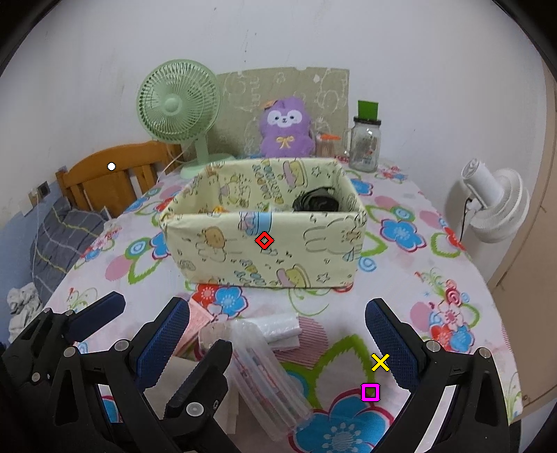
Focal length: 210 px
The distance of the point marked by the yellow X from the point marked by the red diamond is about 16 centimeters.
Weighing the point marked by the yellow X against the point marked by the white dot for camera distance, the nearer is the point marked by the yellow X.
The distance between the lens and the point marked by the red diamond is 18 centimeters.
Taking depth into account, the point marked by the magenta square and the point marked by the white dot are 105 centimeters apart.
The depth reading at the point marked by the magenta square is 13 centimeters.
